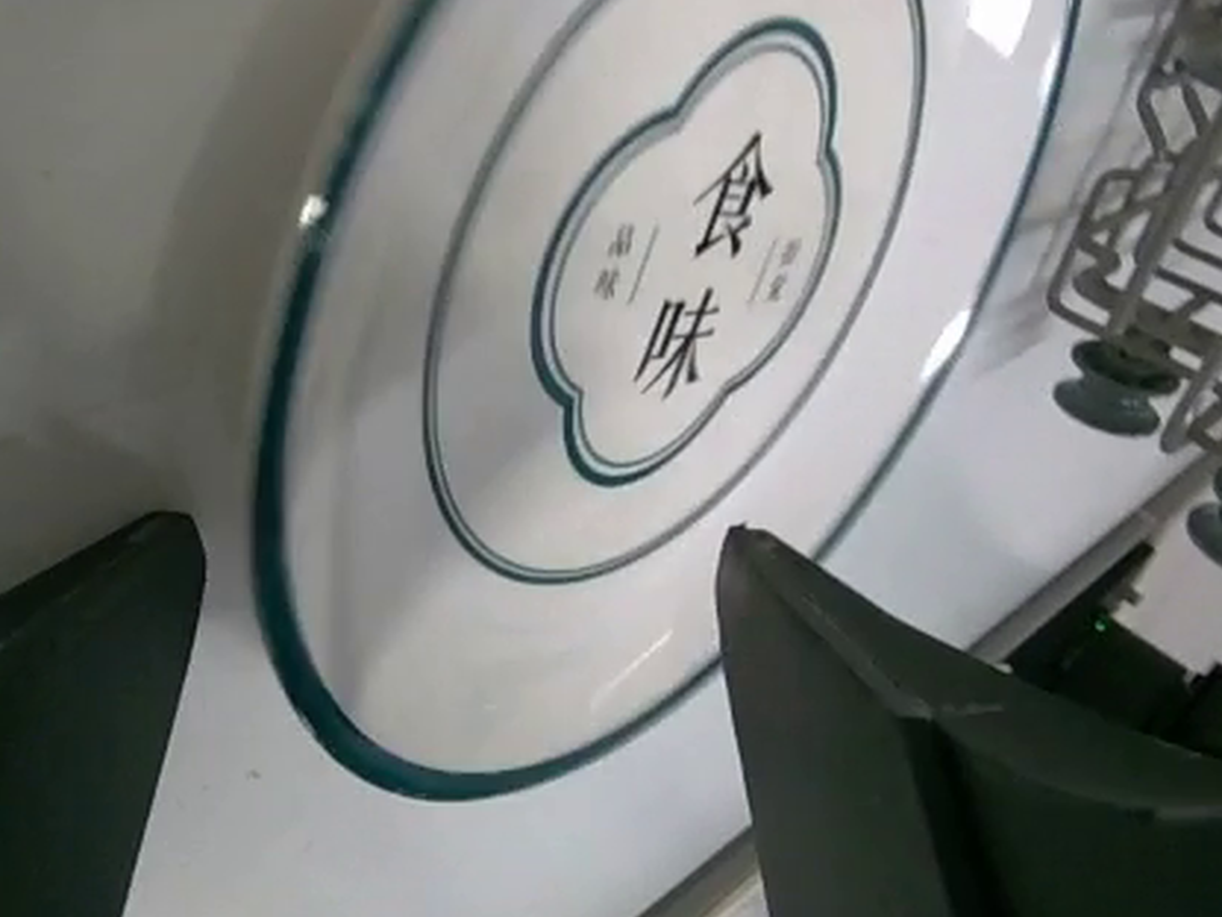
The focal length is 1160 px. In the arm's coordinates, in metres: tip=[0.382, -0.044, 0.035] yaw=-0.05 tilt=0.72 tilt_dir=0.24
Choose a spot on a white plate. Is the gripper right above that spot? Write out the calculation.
White plate: at (662, 207)
Where the gripper would land: (370, 474)
Error right in the image ≈ 0.052 m
Error up in the image ≈ 0.025 m
Image right, in the arm's axes = (cos(yaw), sin(yaw)) = (cos(-0.05), sin(-0.05)) = (0.999, -0.050)
Image up, in the arm's axes = (-sin(yaw), cos(yaw)) = (0.050, 0.999)
Move = error right × image right + error up × image up = 0.052 × (0.999, -0.050) + 0.025 × (0.050, 0.999) = (0.053, 0.022) m
Target = tip + move = (0.382, -0.044) + (0.053, 0.022) = (0.435, -0.022) m
Distance to move = √(0.053² + 0.022²) = 0.057 m
Lined up (within 0.02 m)? 0.057 ≥ 0.02, so no
